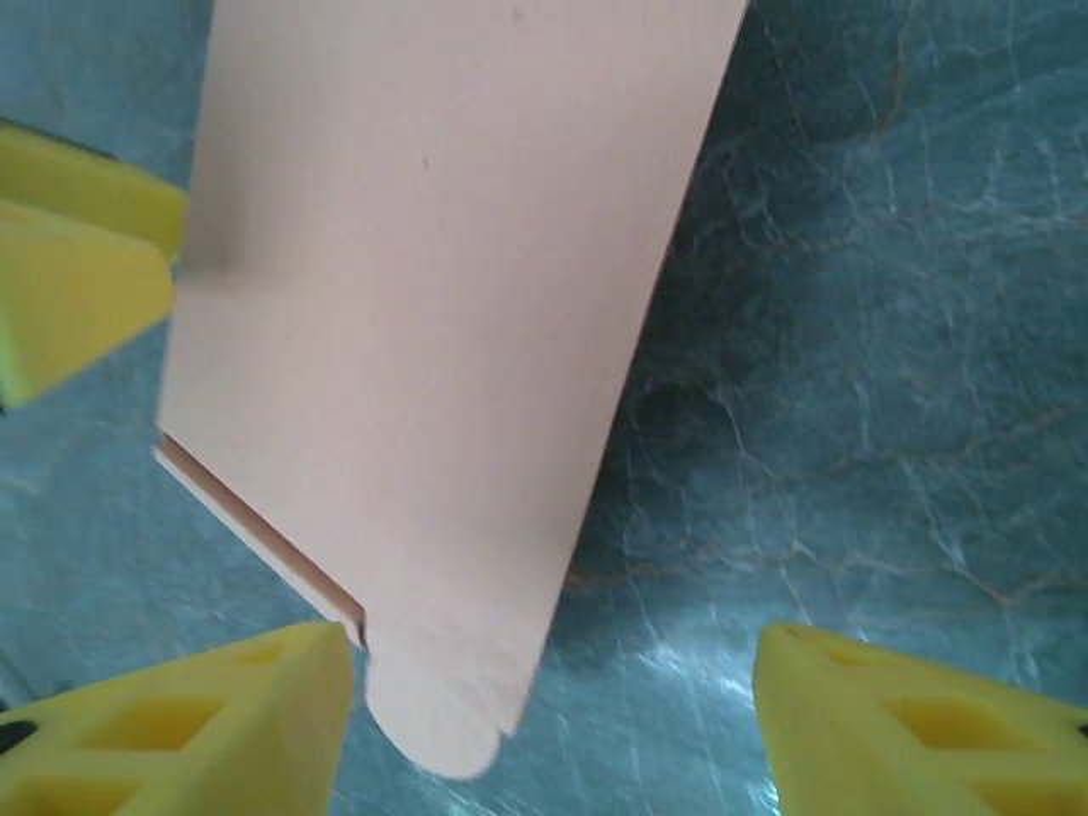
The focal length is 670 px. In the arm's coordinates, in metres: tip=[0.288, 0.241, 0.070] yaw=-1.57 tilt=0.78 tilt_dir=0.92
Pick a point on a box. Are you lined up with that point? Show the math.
Box: pixel (425, 340)
Where the gripper would land if lowered vertically: (717, 571)
Gap right in the image ~ -0.040 m
Gap up in the image ~ 0.047 m
Image right, in the arm's axes = (cos(yaw), sin(yaw)) = (cos(-1.57), sin(-1.57)) = (0.001, -1.000)
Image up, in the arm's axes = (-sin(yaw), cos(yaw)) = (1.000, 0.001)
Move = gap right * image right + gap up * image up = -0.040 * (0.001, -1.000) + 0.047 * (1.000, 0.001) = (0.047, 0.040) m
Target = tip + move = (0.288, 0.241) + (0.047, 0.040) = (0.335, 0.281) m
Distance to move = sqrt(0.047**2 + 0.040**2) = 0.062 m
Lined up (within 0.02 m)? 0.062 >= 0.02, so no
